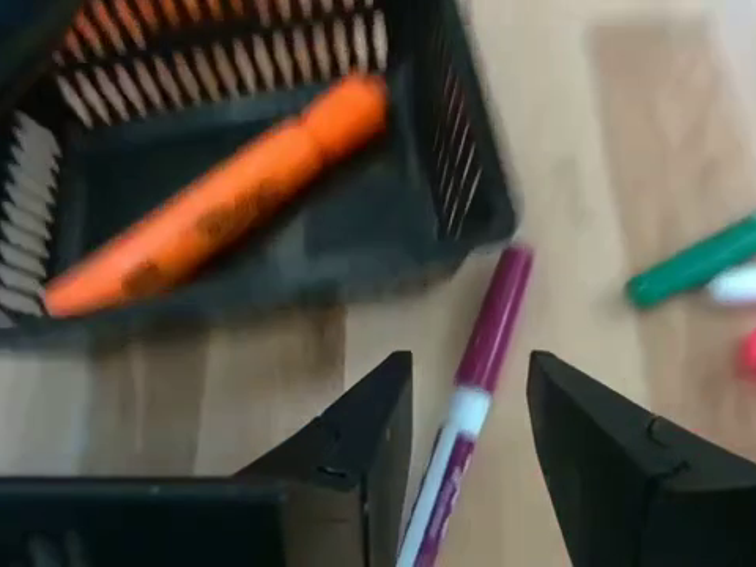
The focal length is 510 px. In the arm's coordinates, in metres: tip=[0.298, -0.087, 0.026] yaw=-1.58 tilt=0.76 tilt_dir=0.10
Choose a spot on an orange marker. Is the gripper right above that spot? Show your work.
Orange marker: pixel (145, 260)
Spot straight below the gripper: (477, 403)
Offset right in the picture ~ -0.095 m
Offset up in the picture ~ 0.040 m
Picture right, in the arm's axes = (cos(yaw), sin(yaw)) = (cos(-1.58), sin(-1.58)) = (-0.009, -1.000)
Picture up, in the arm's axes = (-sin(yaw), cos(yaw)) = (1.000, -0.009)
Move = offset right * picture right + offset up * picture up = -0.095 * (-0.009, -1.000) + 0.040 * (1.000, -0.009) = (0.041, 0.095) m
New position = tip + move = (0.298, -0.087) + (0.041, 0.095) = (0.339, 0.008) m
Length of the move = sqrt(0.041**2 + 0.095**2) = 0.103 m
Lined up (within 0.02 m)? 0.103 >= 0.02, so no
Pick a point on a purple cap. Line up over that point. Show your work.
Purple cap: pixel (481, 363)
Spot straight below the gripper: (477, 403)
Offset right in the picture ~ 0.002 m
Offset up in the picture ~ 0.010 m
Picture right, in the arm's axes = (cos(yaw), sin(yaw)) = (cos(-1.58), sin(-1.58)) = (-0.009, -1.000)
Picture up, in the arm's axes = (-sin(yaw), cos(yaw)) = (1.000, -0.009)
Move = offset right * picture right + offset up * picture up = 0.002 * (-0.009, -1.000) + 0.010 * (1.000, -0.009) = (0.010, -0.002) m
New position = tip + move = (0.298, -0.087) + (0.010, -0.002) = (0.308, -0.089) m
Length of the move = sqrt(0.010**2 + (-0.002)**2) = 0.010 m
Lined up to begin with (within 0.02 m)? 0.010 < 0.02, so yes
